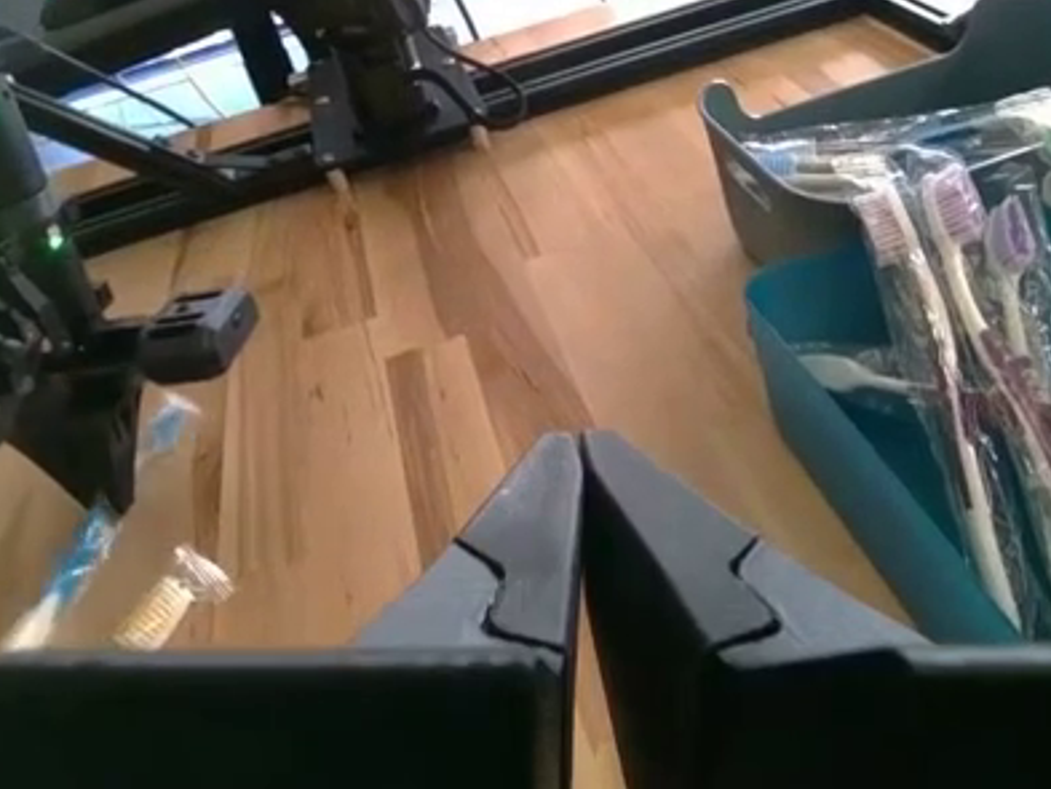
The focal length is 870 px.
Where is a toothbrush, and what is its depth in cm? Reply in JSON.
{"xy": [878, 204], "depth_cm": 32.8}
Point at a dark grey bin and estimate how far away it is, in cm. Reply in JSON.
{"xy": [1014, 54], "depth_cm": 45.9}
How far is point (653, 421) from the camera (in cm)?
38.3
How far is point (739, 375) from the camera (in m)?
0.393
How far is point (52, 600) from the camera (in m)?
0.373
